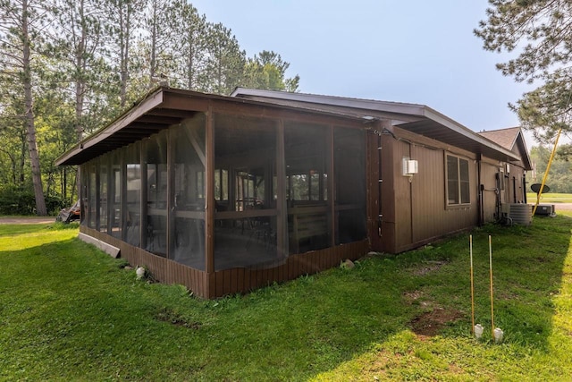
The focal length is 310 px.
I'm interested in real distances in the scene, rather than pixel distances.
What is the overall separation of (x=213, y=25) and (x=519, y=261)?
65.5 feet

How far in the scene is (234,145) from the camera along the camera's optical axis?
5.54m

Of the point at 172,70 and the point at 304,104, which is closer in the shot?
the point at 304,104

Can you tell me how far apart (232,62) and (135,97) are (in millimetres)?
6597

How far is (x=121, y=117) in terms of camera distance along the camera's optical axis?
398 centimetres

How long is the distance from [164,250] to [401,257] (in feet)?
12.6

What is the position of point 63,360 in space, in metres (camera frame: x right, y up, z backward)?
(-1.81, -1.37, -2.48)

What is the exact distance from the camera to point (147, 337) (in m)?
2.79

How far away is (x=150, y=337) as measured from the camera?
2793 mm

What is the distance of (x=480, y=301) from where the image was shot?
3395 millimetres

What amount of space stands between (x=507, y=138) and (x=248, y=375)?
1433 cm

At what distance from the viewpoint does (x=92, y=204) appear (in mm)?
7715

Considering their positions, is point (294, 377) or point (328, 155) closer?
point (294, 377)

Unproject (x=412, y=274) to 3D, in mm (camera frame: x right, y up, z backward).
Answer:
(1857, -1220, -4488)

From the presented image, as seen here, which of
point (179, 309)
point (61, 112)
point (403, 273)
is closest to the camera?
point (179, 309)

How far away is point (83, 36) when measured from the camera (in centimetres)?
1423

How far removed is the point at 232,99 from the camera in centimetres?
350

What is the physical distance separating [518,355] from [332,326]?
57.3 inches

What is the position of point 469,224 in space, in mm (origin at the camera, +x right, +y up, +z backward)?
(5065, -937, -8430)

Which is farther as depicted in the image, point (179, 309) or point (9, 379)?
point (179, 309)

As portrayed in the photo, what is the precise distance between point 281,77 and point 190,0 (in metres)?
8.16

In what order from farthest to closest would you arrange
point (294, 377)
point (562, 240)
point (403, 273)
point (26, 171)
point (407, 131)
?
point (26, 171) → point (562, 240) → point (407, 131) → point (403, 273) → point (294, 377)

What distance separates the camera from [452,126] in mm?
5820
